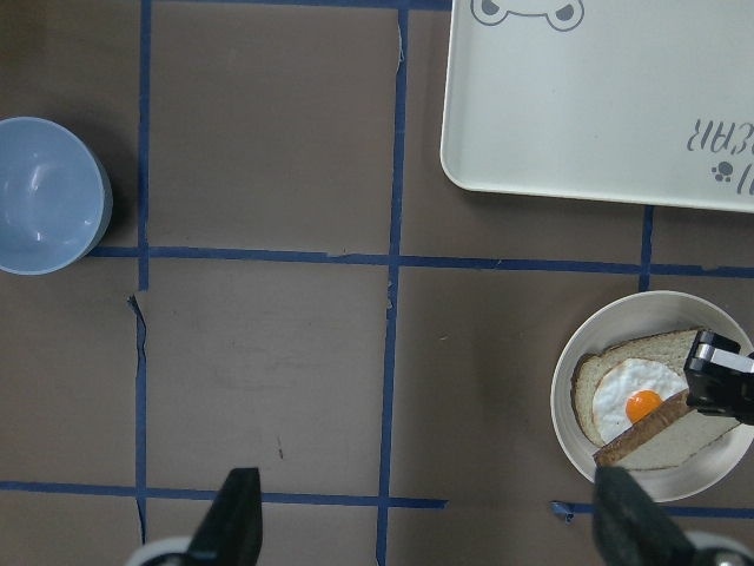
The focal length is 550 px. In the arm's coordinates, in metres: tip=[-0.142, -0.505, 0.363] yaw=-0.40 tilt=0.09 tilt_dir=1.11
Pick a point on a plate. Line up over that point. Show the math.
Plate: pixel (648, 313)
Going straight down, the gripper lands at: (394, 335)
Gap right in the picture: about 0.236 m
Gap up in the picture: about 0.019 m
Picture right, in the arm's axes = (cos(yaw), sin(yaw)) = (cos(-0.40), sin(-0.40)) = (0.921, -0.389)
Picture up, in the arm's axes = (-sin(yaw), cos(yaw)) = (0.389, 0.921)
Move = gap right * picture right + gap up * picture up = 0.236 * (0.921, -0.389) + 0.019 * (0.389, 0.921) = (0.225, -0.074) m
Target = tip + move = (-0.142, -0.505) + (0.225, -0.074) = (0.083, -0.579) m
Length of the move = sqrt(0.225^2 + (-0.074)^2) = 0.237 m
Lined up already (within 0.02 m)? 0.237 >= 0.02, so no
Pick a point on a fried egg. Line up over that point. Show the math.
Fried egg: pixel (634, 388)
Going straight down, the gripper lands at: (394, 335)
Gap right in the picture: about 0.219 m
Gap up in the picture: about -0.050 m
Picture right, in the arm's axes = (cos(yaw), sin(yaw)) = (cos(-0.40), sin(-0.40)) = (0.921, -0.389)
Picture up, in the arm's axes = (-sin(yaw), cos(yaw)) = (0.389, 0.921)
Move = gap right * picture right + gap up * picture up = 0.219 * (0.921, -0.389) + (-0.050) * (0.389, 0.921) = (0.182, -0.131) m
Target = tip + move = (-0.142, -0.505) + (0.182, -0.131) = (0.040, -0.636) m
Length of the move = sqrt(0.182^2 + (-0.131)^2) = 0.224 m
Lined up already (within 0.02 m)? 0.224 >= 0.02, so no
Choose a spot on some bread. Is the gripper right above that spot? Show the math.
Bread: pixel (674, 430)
Going straight down, the gripper lands at: (394, 335)
Gap right in the picture: about 0.237 m
Gap up in the picture: about -0.080 m
Picture right, in the arm's axes = (cos(yaw), sin(yaw)) = (cos(-0.40), sin(-0.40)) = (0.921, -0.389)
Picture up, in the arm's axes = (-sin(yaw), cos(yaw)) = (0.389, 0.921)
Move = gap right * picture right + gap up * picture up = 0.237 * (0.921, -0.389) + (-0.080) * (0.389, 0.921) = (0.187, -0.166) m
Target = tip + move = (-0.142, -0.505) + (0.187, -0.166) = (0.045, -0.671) m
Length of the move = sqrt(0.187^2 + (-0.166)^2) = 0.250 m
Lined up (within 0.02 m)? 0.250 >= 0.02, so no
